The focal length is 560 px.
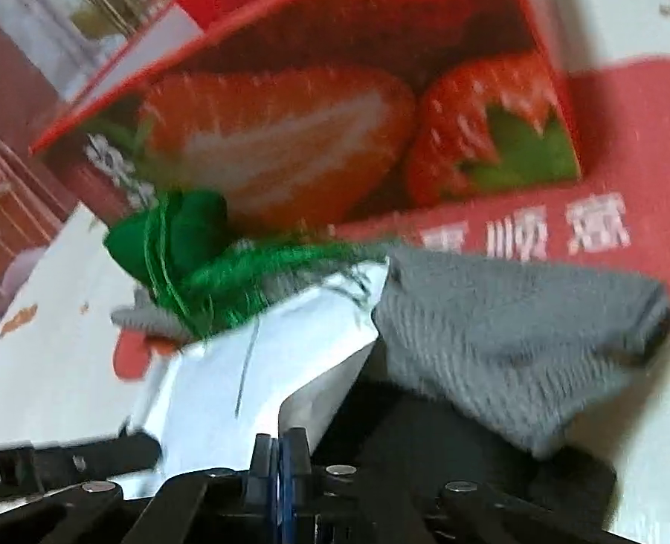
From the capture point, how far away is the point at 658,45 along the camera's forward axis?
0.859 ft

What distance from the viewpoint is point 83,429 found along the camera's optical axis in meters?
0.305

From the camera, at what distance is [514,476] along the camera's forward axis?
152 millimetres

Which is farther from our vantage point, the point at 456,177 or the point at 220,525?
the point at 456,177

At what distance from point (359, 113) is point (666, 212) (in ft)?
0.449

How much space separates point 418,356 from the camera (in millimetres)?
185

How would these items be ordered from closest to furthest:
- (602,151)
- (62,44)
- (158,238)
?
(602,151) < (158,238) < (62,44)

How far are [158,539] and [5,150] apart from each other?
0.594m

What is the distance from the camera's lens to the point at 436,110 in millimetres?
225

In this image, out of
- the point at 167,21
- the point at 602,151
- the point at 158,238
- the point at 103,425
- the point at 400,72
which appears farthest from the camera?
the point at 167,21

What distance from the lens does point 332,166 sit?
0.265m

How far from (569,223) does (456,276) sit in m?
0.062

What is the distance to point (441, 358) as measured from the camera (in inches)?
7.03

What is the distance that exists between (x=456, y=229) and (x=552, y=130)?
0.066 m

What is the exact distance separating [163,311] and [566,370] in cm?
19.8

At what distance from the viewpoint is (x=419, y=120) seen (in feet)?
0.759

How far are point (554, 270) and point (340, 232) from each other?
13.6cm

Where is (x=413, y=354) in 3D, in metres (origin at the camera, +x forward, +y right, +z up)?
(0.186, 0.027, -0.028)

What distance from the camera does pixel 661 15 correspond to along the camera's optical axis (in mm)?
277

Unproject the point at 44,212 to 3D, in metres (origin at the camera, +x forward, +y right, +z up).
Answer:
(0.569, -0.328, 0.072)

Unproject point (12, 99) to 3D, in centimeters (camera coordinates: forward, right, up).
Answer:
(53.7, -36.2, 20.6)

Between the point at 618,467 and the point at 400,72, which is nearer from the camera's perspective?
the point at 618,467

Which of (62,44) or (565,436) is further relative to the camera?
(62,44)
